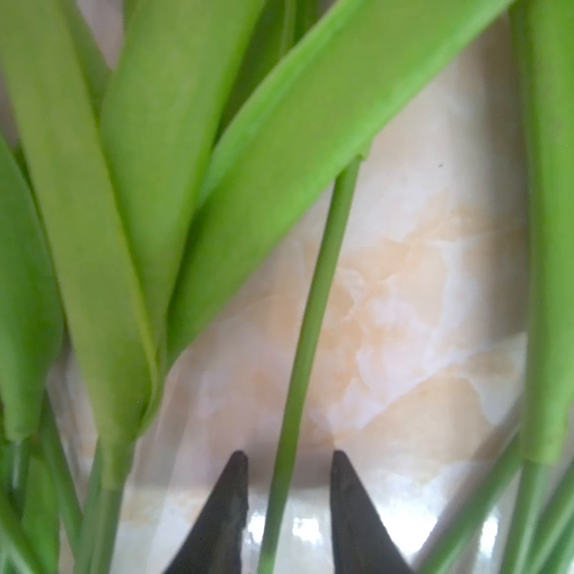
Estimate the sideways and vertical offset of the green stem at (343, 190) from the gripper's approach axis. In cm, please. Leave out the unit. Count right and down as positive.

(1.7, -7.0)

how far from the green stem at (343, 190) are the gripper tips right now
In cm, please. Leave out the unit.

7.8

